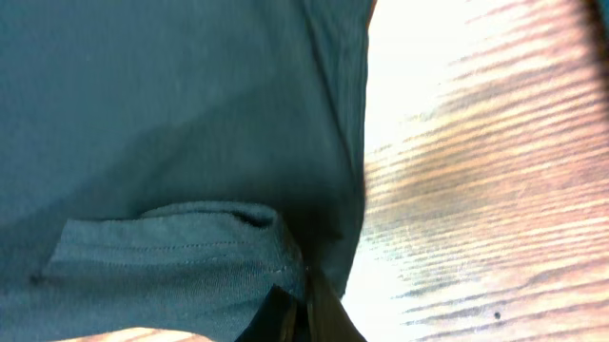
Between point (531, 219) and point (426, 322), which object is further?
point (426, 322)

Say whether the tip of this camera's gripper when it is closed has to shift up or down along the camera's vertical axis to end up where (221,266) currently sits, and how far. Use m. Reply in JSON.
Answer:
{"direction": "down", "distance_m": 0.022}

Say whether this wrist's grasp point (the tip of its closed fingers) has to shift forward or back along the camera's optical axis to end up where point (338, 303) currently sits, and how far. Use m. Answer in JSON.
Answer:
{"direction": "back", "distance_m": 0.026}

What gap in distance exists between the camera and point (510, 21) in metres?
0.14

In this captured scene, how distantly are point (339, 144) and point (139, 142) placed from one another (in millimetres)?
117

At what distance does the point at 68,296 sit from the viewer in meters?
0.20

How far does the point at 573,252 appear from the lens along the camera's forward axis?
0.14m

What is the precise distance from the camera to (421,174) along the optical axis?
155 millimetres

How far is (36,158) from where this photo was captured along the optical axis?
0.20 metres

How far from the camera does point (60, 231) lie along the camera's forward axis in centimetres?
20.7

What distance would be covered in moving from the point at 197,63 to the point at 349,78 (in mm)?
82

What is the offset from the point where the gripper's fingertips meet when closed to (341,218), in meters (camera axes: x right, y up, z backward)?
(0.021, 0.009, -0.072)

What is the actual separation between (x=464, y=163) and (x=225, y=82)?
0.424ft

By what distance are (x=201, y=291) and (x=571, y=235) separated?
0.635 feet

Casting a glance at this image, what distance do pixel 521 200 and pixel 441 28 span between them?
90mm

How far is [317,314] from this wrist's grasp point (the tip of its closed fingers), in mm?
33

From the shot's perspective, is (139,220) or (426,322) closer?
(426,322)

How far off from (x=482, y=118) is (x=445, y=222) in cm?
5.4

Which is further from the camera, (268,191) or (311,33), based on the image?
(268,191)

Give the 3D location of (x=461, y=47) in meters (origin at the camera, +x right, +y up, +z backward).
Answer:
(0.074, 0.057, -0.141)

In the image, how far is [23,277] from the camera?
205mm

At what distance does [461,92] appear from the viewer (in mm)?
144

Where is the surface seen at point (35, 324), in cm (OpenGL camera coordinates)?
(-17.6, -10.2, -20.2)

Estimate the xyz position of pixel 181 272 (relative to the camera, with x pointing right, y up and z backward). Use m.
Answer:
(-0.073, -0.062, -0.187)

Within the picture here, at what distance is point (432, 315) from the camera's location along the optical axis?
16.4 cm
